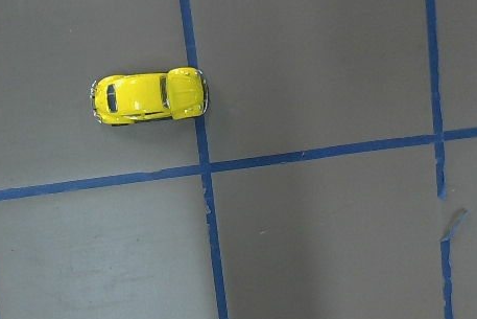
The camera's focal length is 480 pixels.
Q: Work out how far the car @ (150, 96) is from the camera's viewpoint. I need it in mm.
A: Approximately 451 mm
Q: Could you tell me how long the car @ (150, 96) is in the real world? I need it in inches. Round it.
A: Approximately 4 in
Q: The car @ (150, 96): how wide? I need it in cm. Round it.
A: Approximately 4 cm
